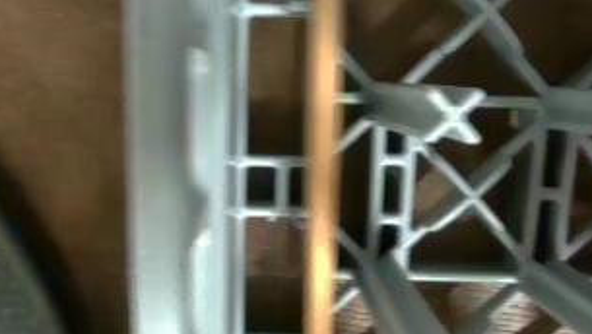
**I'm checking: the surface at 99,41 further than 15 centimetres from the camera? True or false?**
true

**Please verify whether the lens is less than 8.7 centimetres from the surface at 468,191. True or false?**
false

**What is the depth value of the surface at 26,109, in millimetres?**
214 millimetres

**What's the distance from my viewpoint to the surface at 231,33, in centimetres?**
18.6 centimetres

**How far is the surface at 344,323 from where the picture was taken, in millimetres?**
209 millimetres

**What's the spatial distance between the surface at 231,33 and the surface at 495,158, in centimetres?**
8.9 centimetres

